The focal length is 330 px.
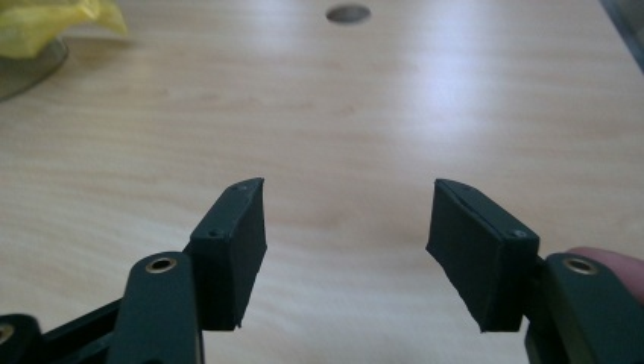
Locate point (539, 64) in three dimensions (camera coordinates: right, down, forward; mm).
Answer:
(184, -100, 275)

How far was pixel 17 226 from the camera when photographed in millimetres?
213

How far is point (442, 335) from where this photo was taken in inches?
5.93

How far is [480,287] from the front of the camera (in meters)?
0.08

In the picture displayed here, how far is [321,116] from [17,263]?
216 mm

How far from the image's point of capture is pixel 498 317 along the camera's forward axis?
0.245 feet

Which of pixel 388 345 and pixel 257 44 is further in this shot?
pixel 257 44

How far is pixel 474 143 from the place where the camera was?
0.23 m

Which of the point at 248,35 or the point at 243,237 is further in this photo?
the point at 248,35

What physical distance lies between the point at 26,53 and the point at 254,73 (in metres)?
0.22

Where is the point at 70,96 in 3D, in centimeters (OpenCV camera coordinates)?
(-23.4, -8.1, 30.5)

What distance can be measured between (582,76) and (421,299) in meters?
0.23

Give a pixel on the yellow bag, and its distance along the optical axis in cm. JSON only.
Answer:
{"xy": [52, 23], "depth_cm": 30.3}

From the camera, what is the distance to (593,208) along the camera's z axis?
0.610 feet

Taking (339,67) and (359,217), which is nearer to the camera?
(359,217)

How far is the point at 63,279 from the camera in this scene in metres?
0.18

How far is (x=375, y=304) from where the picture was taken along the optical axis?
0.533 ft

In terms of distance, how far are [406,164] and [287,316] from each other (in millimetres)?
120
